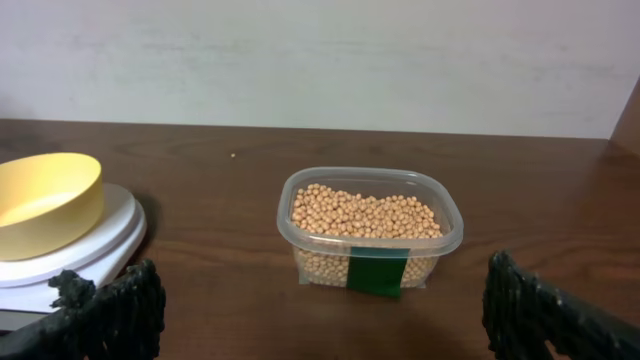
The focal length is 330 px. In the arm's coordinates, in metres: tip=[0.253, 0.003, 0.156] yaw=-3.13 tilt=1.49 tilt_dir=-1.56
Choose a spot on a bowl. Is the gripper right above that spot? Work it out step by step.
Bowl: pixel (41, 200)
Where the gripper would land: below the image
Offset right in the image ≈ -0.280 m
Offset up in the image ≈ 0.203 m
Image right, in the arm's axes = (cos(yaw), sin(yaw)) = (cos(-3.13), sin(-3.13)) = (-1.000, -0.012)
Image up, in the arm's axes = (-sin(yaw), cos(yaw)) = (0.012, -1.000)
Move = offset right × image right + offset up × image up = -0.280 × (-1.000, -0.012) + 0.203 × (0.012, -1.000) = (0.282, -0.200) m
Goal = tip + move = (0.253, 0.003) + (0.282, -0.200) = (0.535, -0.197) m
Distance to move = √(0.282² + (-0.200)²) = 0.346 m
Lined up (within 0.02 m)? 0.346 ≥ 0.02, so no
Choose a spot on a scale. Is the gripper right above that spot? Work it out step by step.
Scale: pixel (105, 240)
Where the gripper would land: below the image
Offset right in the image ≈ -0.195 m
Offset up in the image ≈ 0.163 m
Image right, in the arm's axes = (cos(yaw), sin(yaw)) = (cos(-3.13), sin(-3.13)) = (-1.000, -0.012)
Image up, in the arm's axes = (-sin(yaw), cos(yaw)) = (0.012, -1.000)
Move = offset right × image right + offset up × image up = -0.195 × (-1.000, -0.012) + 0.163 × (0.012, -1.000) = (0.197, -0.161) m
Goal = tip + move = (0.253, 0.003) + (0.197, -0.161) = (0.450, -0.158) m
Distance to move = √(0.197² + (-0.161)²) = 0.254 m
Lined up (within 0.02 m)? 0.254 ≥ 0.02, so no
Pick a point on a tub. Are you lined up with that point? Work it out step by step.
Tub: pixel (439, 238)
Where the gripper would land: below the image
Offset right in the image ≈ 0.097 m
Offset up in the image ≈ 0.137 m
Image right, in the arm's axes = (cos(yaw), sin(yaw)) = (cos(-3.13), sin(-3.13)) = (-1.000, -0.012)
Image up, in the arm's axes = (-sin(yaw), cos(yaw)) = (0.012, -1.000)
Move = offset right × image right + offset up × image up = 0.097 × (-1.000, -0.012) + 0.137 × (0.012, -1.000) = (-0.095, -0.138) m
Goal = tip + move = (0.253, 0.003) + (-0.095, -0.138) = (0.158, -0.135) m
Distance to move = √((-0.095)² + (-0.138)²) = 0.168 m
Lined up (within 0.02 m)? 0.168 ≥ 0.02, so no
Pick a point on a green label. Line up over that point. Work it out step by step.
Green label: pixel (378, 272)
Where the gripper would land: below the image
Offset right in the image ≈ 0.052 m
Offset up in the image ≈ 0.134 m
Image right, in the arm's axes = (cos(yaw), sin(yaw)) = (cos(-3.13), sin(-3.13)) = (-1.000, -0.012)
Image up, in the arm's axes = (-sin(yaw), cos(yaw)) = (0.012, -1.000)
Move = offset right × image right + offset up × image up = 0.052 × (-1.000, -0.012) + 0.134 × (0.012, -1.000) = (-0.050, -0.135) m
Goal = tip + move = (0.253, 0.003) + (-0.050, -0.135) = (0.203, -0.132) m
Distance to move = √((-0.050)² + (-0.135)²) = 0.144 m
Lined up to begin with (within 0.02 m)? 0.144 ≥ 0.02, so no
